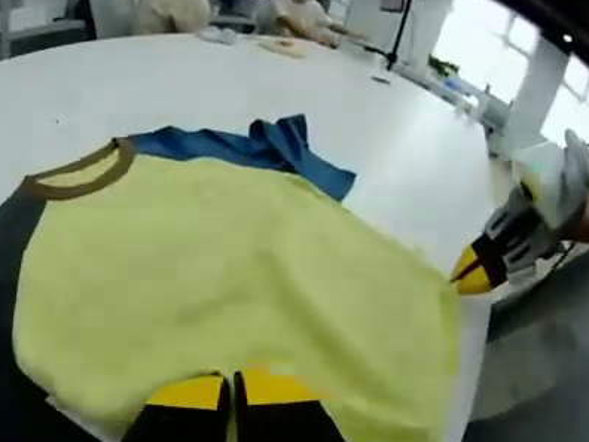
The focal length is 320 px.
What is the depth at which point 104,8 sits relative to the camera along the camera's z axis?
1.040m

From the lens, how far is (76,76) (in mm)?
478

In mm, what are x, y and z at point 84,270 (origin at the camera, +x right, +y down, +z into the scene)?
(-155, 36, 195)

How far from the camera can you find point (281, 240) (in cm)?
29.2

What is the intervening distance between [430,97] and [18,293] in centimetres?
180.4

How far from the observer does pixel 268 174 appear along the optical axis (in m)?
0.369

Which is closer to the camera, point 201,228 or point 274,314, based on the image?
point 274,314

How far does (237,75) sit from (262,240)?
1.802 feet

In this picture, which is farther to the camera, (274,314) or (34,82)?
(34,82)

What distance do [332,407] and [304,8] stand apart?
7.801ft

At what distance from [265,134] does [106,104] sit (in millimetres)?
261

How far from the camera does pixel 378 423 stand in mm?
184

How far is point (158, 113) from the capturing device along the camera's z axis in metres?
0.423

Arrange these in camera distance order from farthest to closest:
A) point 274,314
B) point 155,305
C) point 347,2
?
point 347,2 → point 274,314 → point 155,305

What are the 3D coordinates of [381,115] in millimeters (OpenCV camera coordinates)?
(235, -271, 772)

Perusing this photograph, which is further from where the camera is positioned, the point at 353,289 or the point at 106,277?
the point at 353,289

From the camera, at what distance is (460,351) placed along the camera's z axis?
0.261 m

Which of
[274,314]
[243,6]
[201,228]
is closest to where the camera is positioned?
[274,314]

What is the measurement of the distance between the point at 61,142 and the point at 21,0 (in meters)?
1.979

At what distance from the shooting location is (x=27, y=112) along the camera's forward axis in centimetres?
33.6

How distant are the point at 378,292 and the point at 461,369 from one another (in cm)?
11.7

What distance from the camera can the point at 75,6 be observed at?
1543 millimetres

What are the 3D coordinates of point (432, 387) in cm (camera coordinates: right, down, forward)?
(12.2, 13.3, 21.9)
